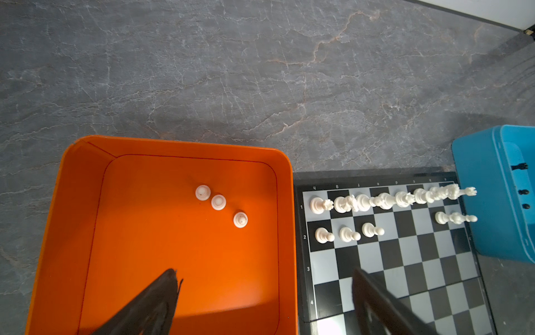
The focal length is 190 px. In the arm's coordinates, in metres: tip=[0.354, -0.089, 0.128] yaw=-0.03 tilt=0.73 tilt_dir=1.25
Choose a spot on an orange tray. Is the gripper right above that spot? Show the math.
Orange tray: at (131, 225)
Going straight down, the gripper lands at: (237, 246)
Offset right in the picture ≈ -0.106 m
Offset up in the picture ≈ 0.023 m
Picture right, in the arm's axes = (cos(yaw), sin(yaw)) = (cos(-0.03), sin(-0.03)) = (1.000, -0.030)
Picture up, in the arm's axes = (-sin(yaw), cos(yaw)) = (0.030, 1.000)
Move = offset right · picture right + offset up · picture up = -0.106 · (1.000, -0.030) + 0.023 · (0.030, 1.000) = (-0.105, 0.026) m
New position = tip + move = (0.354, -0.089) + (-0.105, 0.026) = (0.249, -0.063) m
Distance to move = √((-0.105)² + 0.026²) = 0.108 m
Lined up (within 0.02 m)? 0.108 ≥ 0.02, so no
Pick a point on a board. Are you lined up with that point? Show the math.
Board: at (420, 260)
Going straight down, the gripper lands at: (237, 246)
Offset right in the picture ≈ 0.239 m
Offset up in the picture ≈ -0.025 m
Picture right, in the arm's axes = (cos(yaw), sin(yaw)) = (cos(-0.03), sin(-0.03)) = (1.000, -0.030)
Picture up, in the arm's axes = (-sin(yaw), cos(yaw)) = (0.030, 1.000)
Move = offset right · picture right + offset up · picture up = 0.239 · (1.000, -0.030) + (-0.025) · (0.030, 1.000) = (0.238, -0.032) m
New position = tip + move = (0.354, -0.089) + (0.238, -0.032) = (0.592, -0.121) m
Distance to move = √(0.238² + (-0.032)²) = 0.240 m
Lined up (within 0.02 m)? 0.240 ≥ 0.02, so no
